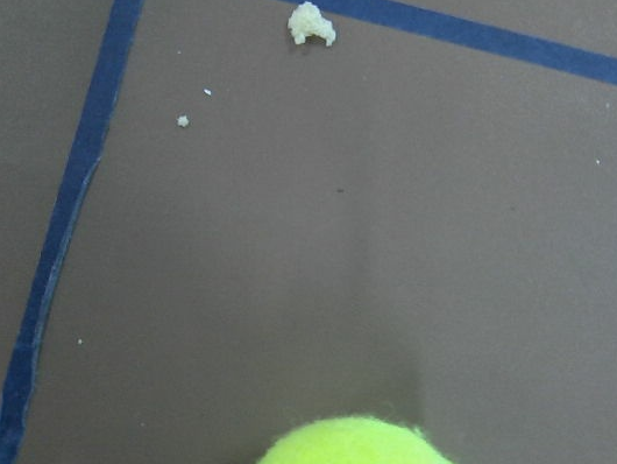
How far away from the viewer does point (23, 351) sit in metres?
0.17

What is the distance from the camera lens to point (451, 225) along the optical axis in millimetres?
181

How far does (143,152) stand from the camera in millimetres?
179

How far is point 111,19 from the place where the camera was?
0.603ft

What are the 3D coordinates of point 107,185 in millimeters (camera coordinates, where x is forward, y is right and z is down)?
(177, -65, -15)

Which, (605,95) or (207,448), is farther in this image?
(605,95)

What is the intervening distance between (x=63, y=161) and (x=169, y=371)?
0.08 metres

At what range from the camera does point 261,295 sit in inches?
6.87

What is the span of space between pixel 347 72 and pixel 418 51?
0.085ft

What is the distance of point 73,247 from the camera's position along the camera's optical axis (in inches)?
6.83

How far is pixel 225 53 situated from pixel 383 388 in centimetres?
12.3

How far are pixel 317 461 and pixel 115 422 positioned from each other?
71mm

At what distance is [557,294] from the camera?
7.08 inches

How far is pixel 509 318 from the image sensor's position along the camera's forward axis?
0.584 ft

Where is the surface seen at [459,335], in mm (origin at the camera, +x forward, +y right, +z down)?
(176, 50, 34)

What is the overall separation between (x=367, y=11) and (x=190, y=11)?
0.06 m

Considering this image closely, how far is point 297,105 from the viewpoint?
0.18 meters

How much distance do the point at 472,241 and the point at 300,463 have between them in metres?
0.09

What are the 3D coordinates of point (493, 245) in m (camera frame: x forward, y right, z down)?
(0.181, 0.062, 0.005)
